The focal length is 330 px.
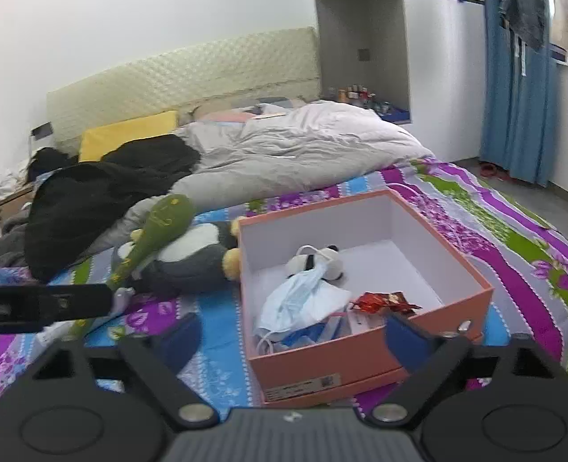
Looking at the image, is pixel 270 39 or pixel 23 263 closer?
pixel 23 263

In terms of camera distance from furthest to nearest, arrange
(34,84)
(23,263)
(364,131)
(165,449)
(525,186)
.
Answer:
(525,186)
(34,84)
(364,131)
(23,263)
(165,449)

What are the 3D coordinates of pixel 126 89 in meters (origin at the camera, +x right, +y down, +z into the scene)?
(-0.988, -0.882, 1.769)

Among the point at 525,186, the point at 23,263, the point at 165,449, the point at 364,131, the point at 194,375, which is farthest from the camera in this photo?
the point at 525,186

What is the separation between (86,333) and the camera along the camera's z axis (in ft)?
1.718

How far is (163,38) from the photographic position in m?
1.745

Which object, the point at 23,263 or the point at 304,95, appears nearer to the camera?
the point at 23,263

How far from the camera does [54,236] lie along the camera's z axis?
2.327 ft

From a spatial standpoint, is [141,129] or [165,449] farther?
[141,129]

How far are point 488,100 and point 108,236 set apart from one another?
8.072ft

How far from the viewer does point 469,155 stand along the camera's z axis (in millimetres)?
2193

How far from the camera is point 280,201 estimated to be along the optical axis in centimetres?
87.9

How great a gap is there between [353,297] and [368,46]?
6.878 ft

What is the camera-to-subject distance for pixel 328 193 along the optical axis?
2.817 ft

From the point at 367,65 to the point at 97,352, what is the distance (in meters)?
2.437

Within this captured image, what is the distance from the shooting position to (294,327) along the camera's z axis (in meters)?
0.427

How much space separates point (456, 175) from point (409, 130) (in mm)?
1197

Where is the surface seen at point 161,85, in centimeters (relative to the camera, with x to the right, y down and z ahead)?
(-76.9, -90.7, 182.4)

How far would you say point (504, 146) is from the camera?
1.990 meters

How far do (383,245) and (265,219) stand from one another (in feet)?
0.826

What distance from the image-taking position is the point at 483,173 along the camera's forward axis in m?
2.112

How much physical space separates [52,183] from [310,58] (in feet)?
5.799

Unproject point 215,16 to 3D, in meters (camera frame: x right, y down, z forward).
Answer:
(-0.443, -1.369, 1.762)
